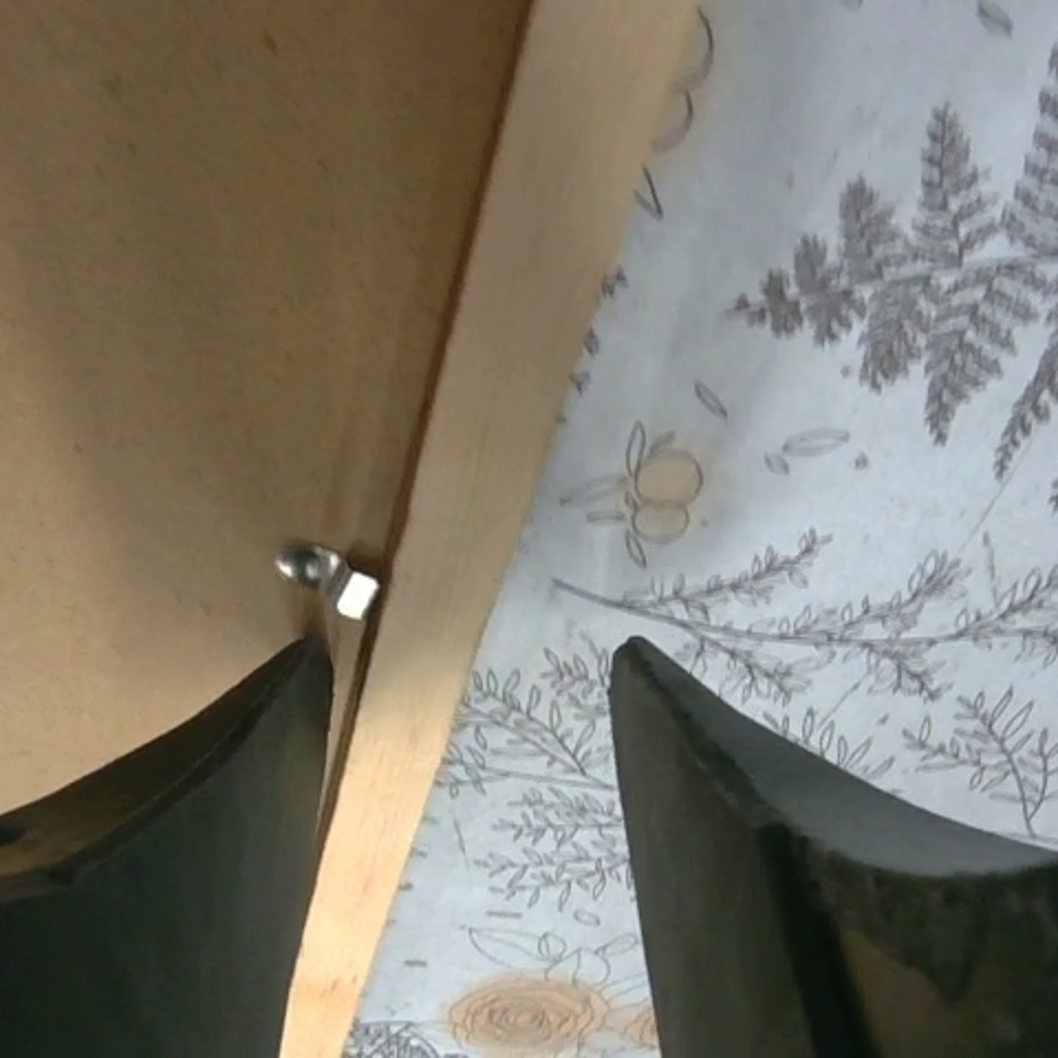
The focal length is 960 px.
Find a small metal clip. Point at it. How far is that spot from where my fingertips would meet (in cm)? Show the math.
Where the fingertips would meet: at (466, 657), depth ≈ 14.9 cm
Small metal clip: at (309, 563), depth ≈ 13.9 cm
Forward = object depth − fingertip depth = 13.9 − 14.9 = -1.0 cm
Right of the fingertips ≈ -2.3 cm
Down from the fingertips ≈ -1.5 cm
Distance = √(forward² + right² + down²) = √((-1.0)² + (-2.3)² + (-1.5)²) = 2.9 cm
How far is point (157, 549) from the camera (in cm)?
13.7
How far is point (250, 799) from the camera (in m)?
0.10
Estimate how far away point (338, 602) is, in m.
0.14
